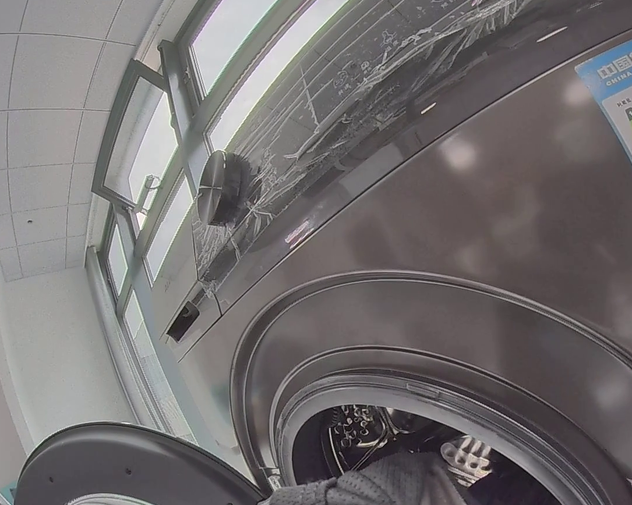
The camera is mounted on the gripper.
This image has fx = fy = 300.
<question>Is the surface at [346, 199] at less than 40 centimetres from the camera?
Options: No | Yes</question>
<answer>Yes</answer>
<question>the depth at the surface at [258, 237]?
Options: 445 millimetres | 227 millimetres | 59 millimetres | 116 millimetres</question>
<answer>227 millimetres</answer>
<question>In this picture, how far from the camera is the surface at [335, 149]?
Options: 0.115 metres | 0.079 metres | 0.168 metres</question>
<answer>0.168 metres</answer>
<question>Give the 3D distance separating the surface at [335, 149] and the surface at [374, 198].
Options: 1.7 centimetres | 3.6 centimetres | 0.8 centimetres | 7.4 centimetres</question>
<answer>3.6 centimetres</answer>
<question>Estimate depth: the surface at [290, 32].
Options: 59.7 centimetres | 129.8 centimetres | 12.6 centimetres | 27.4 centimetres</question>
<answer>129.8 centimetres</answer>
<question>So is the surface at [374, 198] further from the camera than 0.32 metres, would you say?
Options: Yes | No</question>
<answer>No</answer>
